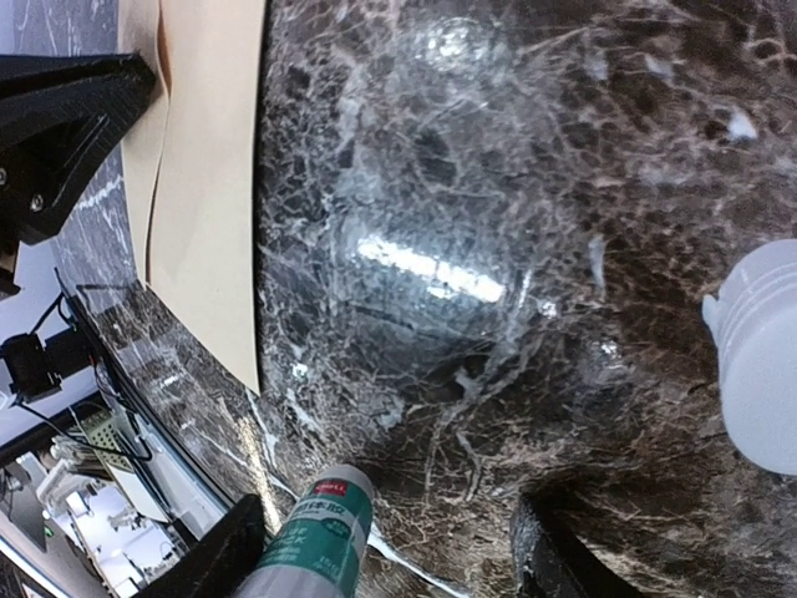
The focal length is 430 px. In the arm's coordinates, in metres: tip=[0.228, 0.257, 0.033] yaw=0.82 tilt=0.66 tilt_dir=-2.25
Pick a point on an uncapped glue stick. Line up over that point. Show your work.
Uncapped glue stick: at (318, 530)
Where the gripper would land: (388, 516)
Offset right in the picture ≈ -0.011 m
Offset up in the picture ≈ -0.002 m
Picture right, in the arm's axes = (cos(yaw), sin(yaw)) = (cos(0.82), sin(0.82)) = (0.682, 0.731)
Picture up, in the arm's axes = (-sin(yaw), cos(yaw)) = (-0.731, 0.682)
Move = offset right * picture right + offset up * picture up = -0.011 * (0.682, 0.731) + (-0.002) * (-0.731, 0.682) = (-0.006, -0.009) m
New position = tip + move = (0.228, 0.257) + (-0.006, -0.009) = (0.222, 0.248) m
Distance to move = sqrt((-0.006)^2 + (-0.009)^2) = 0.011 m
Lined up before moving (within 0.02 m)? 0.011 < 0.02, so yes
